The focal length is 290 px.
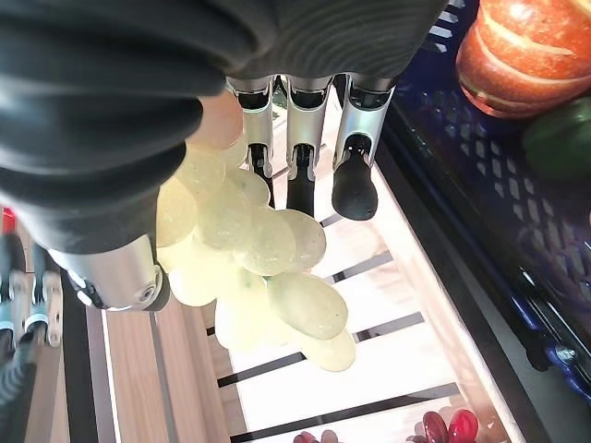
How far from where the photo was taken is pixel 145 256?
2.86 inches

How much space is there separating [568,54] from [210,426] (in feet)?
1.69

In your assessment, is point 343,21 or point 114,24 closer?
point 114,24

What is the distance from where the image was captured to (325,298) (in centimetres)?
11.6

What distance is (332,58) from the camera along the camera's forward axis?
0.08m

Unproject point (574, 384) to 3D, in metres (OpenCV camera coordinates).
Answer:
(0.227, 0.115, 0.220)

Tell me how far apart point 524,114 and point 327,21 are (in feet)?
1.12

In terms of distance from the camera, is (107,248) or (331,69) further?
(331,69)

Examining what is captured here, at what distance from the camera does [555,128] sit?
0.28 m

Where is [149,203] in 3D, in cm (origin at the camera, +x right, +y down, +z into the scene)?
(-2.7, -0.7, 6.0)

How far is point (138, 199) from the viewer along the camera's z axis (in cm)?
5.6

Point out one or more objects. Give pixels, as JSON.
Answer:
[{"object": "orange pumpkin", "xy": [531, 52]}]

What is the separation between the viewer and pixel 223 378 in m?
0.40

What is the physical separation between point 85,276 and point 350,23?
0.08 m

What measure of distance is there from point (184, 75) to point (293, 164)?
0.364 ft

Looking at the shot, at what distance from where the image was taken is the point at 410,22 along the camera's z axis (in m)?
0.07

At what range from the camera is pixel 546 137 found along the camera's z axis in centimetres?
29.6

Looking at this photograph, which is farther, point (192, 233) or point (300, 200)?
point (300, 200)
